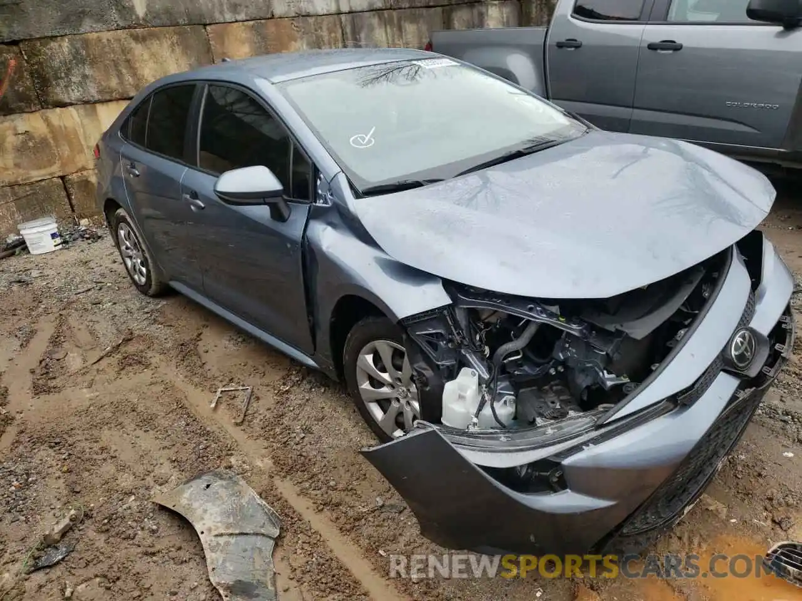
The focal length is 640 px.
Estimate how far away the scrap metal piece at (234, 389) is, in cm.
373.6
